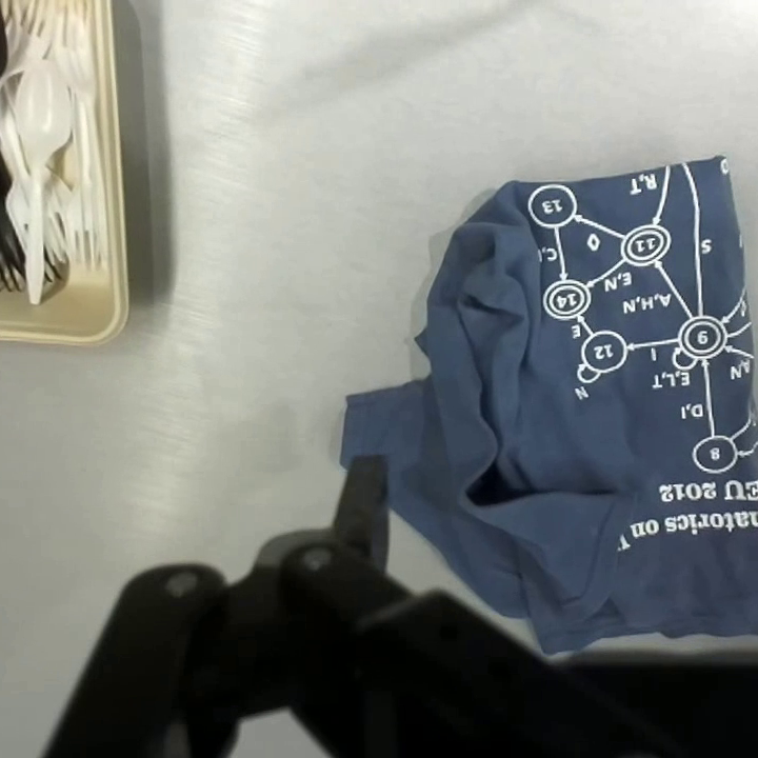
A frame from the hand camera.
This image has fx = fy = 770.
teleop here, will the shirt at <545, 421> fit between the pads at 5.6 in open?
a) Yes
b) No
b)
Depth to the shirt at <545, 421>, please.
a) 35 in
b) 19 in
b)
